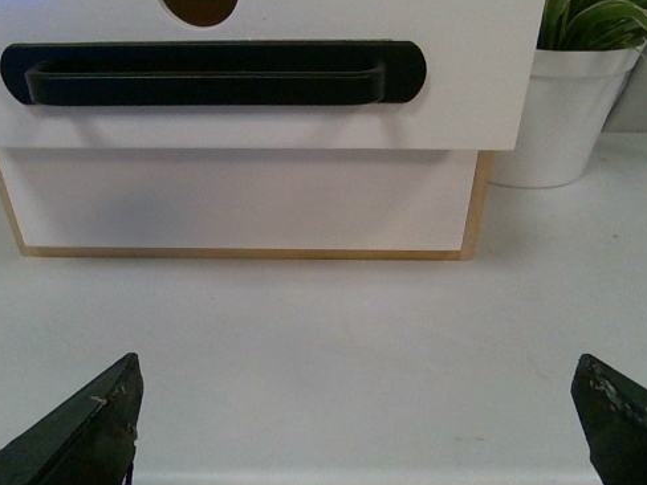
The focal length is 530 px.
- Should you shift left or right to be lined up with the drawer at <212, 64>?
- left
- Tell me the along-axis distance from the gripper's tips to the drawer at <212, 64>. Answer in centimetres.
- around 19.0 centimetres
